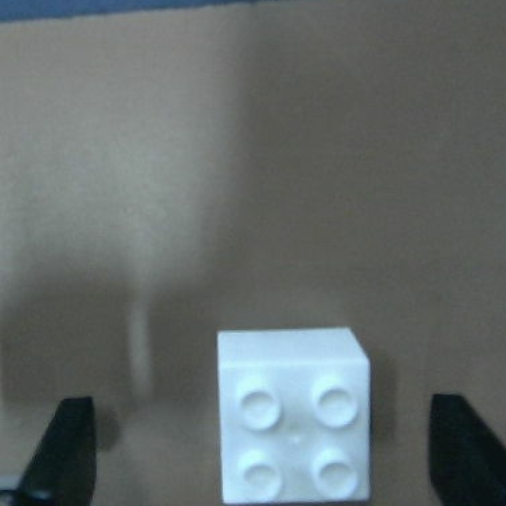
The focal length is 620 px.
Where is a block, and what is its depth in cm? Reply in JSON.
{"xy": [293, 385], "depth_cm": 14.0}
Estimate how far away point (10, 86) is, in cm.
14.8
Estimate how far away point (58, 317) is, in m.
0.156
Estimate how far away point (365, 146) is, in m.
0.151
